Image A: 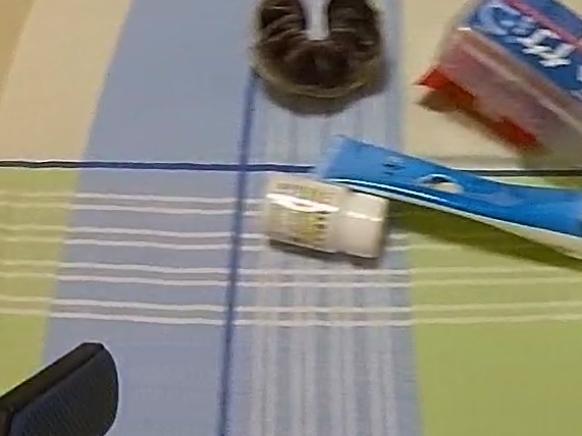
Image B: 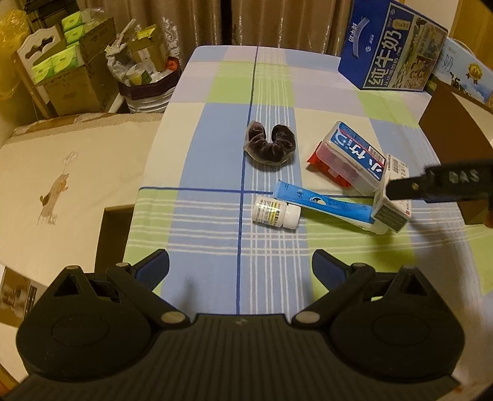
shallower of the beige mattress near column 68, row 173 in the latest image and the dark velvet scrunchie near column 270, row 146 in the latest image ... dark velvet scrunchie
